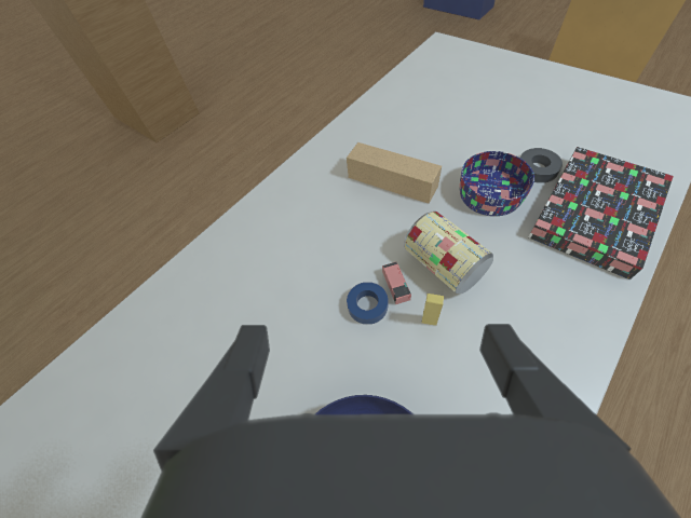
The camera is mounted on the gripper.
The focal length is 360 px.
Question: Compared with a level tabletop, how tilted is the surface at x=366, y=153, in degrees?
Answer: 0 deg

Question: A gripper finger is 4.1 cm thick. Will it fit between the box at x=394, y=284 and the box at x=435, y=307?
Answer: no

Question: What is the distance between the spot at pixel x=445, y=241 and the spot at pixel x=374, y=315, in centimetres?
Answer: 14.3 cm

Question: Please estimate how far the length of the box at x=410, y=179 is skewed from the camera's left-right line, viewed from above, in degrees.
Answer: 29 deg

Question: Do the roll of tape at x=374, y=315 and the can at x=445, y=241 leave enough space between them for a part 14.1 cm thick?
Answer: no

